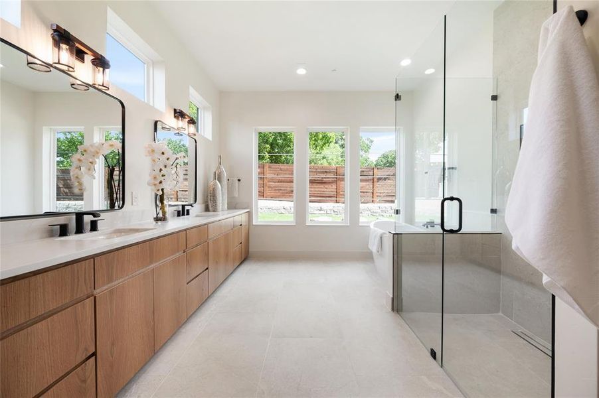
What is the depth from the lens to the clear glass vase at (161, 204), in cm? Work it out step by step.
Edges: (161, 188), (161, 221)
True span parallel to the image plane ≈ 31.4 cm
Span in the image = 221 − 188 = 33 px
Focal length ≈ 250 px
Depth = focal length × true span ÷ span in the image = 250 × 31.4 ÷ 33 = 237.9 cm
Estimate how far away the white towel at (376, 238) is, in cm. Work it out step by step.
Edges: (380, 229), (373, 253)
True span parallel to the image plane ≈ 33.3 cm
Span in the image = √((380 − 373)² + (253 − 229)²) = 25 px
Depth = focal length × true span ÷ span in the image = 250 × 33.3 ÷ 25 = 333.0 cm
